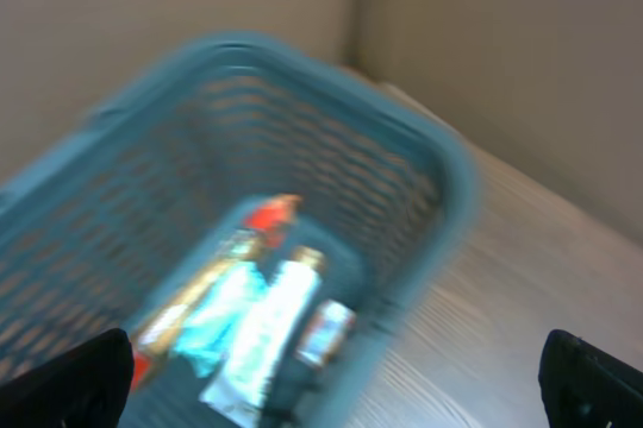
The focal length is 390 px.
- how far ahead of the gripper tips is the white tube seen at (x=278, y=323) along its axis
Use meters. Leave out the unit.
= 0.289
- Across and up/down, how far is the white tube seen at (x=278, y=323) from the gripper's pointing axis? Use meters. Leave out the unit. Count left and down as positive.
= 0.063, 0.249
